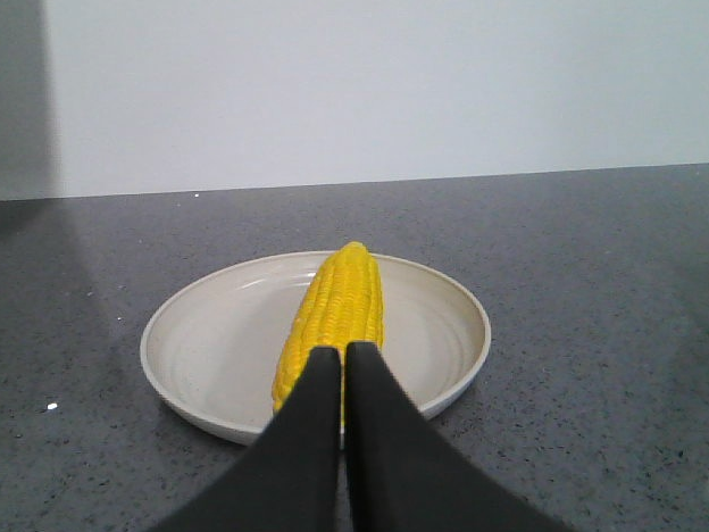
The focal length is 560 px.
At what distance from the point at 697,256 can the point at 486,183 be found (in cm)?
24.6

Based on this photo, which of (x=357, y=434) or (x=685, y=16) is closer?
(x=357, y=434)

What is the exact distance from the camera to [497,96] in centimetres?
66.7

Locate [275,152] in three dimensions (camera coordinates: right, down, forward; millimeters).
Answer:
(-95, -137, 669)

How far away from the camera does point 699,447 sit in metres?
0.27

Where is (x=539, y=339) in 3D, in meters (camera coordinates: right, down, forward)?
(0.113, 0.045, 0.351)

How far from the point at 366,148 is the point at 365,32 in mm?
132

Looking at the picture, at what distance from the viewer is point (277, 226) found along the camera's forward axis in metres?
0.54

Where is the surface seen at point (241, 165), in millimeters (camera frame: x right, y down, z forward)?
(-136, -122, 671)

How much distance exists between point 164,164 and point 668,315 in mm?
538

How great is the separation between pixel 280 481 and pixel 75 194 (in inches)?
26.70

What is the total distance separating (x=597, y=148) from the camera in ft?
2.32

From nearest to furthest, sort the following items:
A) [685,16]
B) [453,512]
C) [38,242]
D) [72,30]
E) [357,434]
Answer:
[453,512] → [357,434] → [38,242] → [72,30] → [685,16]

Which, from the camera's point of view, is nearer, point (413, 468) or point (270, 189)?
point (413, 468)

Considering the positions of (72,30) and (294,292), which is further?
(72,30)

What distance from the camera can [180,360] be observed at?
1.025ft

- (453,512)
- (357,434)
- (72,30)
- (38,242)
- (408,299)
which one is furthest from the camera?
(72,30)

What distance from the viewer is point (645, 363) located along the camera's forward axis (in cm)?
32.7

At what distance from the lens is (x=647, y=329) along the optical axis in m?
0.36

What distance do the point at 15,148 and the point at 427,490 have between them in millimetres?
709

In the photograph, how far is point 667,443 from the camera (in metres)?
0.27

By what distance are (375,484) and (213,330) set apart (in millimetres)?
288

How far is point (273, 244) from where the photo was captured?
19.50 inches
